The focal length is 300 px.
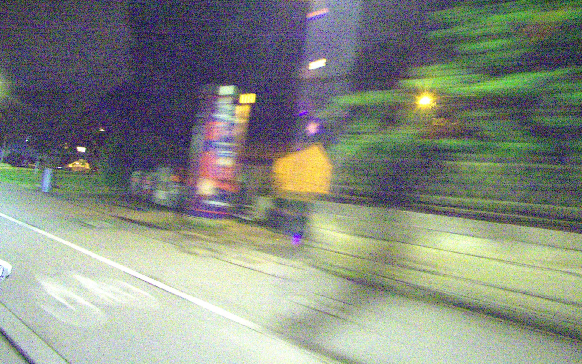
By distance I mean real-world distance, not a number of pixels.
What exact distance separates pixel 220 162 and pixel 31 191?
10.2m

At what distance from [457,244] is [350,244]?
177cm

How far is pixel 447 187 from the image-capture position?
18.4 feet

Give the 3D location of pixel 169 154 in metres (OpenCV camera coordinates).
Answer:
(-7.55, -2.12, 18.45)

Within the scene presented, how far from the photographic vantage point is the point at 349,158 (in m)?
5.86

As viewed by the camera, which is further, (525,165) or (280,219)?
(280,219)

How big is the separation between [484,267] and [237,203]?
38.6 feet

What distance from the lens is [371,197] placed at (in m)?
5.96

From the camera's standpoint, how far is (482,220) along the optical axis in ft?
15.1

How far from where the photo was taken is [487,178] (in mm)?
4992

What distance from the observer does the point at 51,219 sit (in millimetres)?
7521

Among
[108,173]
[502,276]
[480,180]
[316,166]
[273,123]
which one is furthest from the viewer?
[273,123]

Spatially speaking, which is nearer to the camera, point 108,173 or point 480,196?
point 480,196

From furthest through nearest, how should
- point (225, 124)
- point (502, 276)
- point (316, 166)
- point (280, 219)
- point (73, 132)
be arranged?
1. point (73, 132)
2. point (280, 219)
3. point (225, 124)
4. point (502, 276)
5. point (316, 166)

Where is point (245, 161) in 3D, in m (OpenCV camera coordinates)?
(-2.24, -1.34, 14.48)

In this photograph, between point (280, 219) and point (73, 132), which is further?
point (73, 132)

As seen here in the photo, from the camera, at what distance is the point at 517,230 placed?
4360mm

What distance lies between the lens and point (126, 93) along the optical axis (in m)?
23.5

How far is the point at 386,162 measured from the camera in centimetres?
553

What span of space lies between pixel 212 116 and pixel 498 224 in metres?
7.49

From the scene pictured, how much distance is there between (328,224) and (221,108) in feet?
16.7

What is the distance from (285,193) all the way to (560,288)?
10778 mm

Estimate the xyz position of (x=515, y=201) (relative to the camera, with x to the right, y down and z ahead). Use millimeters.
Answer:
(3341, 163, 4482)
